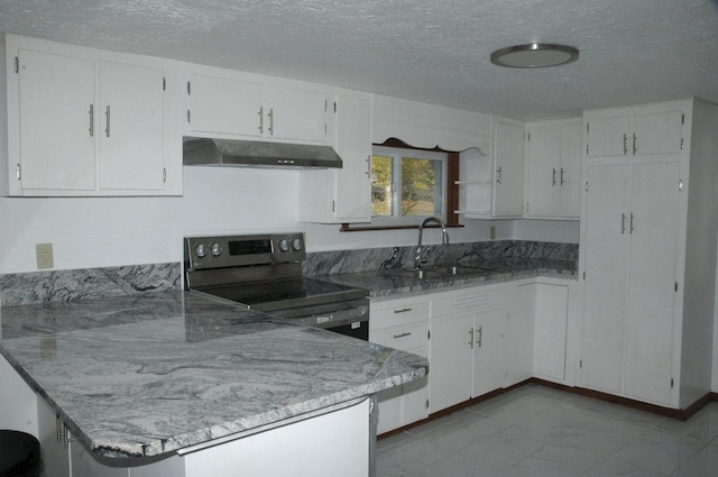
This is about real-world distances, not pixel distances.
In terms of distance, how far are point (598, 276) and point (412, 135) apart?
1.69m

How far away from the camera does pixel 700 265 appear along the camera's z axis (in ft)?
12.9

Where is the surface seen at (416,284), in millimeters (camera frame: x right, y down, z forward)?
(353, 281, 3498)

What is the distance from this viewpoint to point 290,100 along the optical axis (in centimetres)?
320

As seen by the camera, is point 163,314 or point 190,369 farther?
point 163,314

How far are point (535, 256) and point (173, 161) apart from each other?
340cm

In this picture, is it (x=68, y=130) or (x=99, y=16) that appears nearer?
(x=99, y=16)

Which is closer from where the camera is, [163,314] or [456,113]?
[163,314]

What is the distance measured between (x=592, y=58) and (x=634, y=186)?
156 cm

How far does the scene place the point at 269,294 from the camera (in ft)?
9.95

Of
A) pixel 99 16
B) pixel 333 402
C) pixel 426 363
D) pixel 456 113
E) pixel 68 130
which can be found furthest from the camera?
pixel 456 113

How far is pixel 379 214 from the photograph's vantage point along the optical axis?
421cm

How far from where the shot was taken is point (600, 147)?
13.4ft

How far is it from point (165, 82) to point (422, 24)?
1326 millimetres

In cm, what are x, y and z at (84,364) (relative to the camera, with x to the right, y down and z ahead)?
(-84, 39, 176)

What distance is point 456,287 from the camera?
3756 millimetres

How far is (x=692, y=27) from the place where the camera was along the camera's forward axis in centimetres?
215

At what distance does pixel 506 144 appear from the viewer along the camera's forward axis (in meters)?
4.55

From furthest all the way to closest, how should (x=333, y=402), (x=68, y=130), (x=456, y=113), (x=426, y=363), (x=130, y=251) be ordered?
1. (x=456, y=113)
2. (x=130, y=251)
3. (x=68, y=130)
4. (x=426, y=363)
5. (x=333, y=402)

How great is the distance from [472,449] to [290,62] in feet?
7.77

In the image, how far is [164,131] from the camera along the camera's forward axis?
2.78 meters

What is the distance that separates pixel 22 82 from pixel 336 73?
1.45 m

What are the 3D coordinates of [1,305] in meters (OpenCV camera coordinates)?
(-1.61, 0.30, 2.58)
